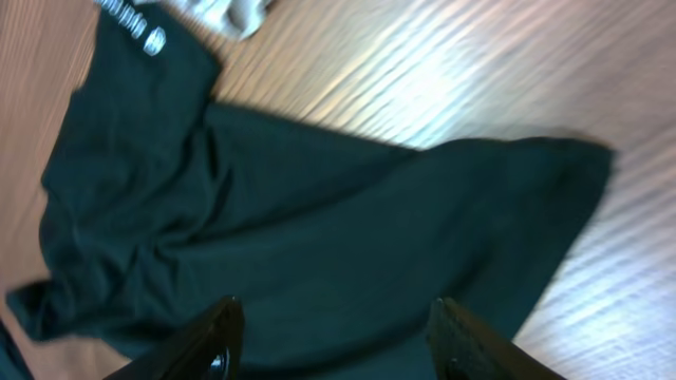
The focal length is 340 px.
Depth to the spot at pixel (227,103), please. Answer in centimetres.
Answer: 31.2 cm.
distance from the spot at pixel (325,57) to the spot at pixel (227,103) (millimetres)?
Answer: 105 mm.
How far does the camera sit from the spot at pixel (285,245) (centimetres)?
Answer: 32.0 cm.
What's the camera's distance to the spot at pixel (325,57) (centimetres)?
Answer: 26.7 cm.
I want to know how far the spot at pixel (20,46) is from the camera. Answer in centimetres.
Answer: 41.6 cm.
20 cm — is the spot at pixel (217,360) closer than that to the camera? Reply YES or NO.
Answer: YES.
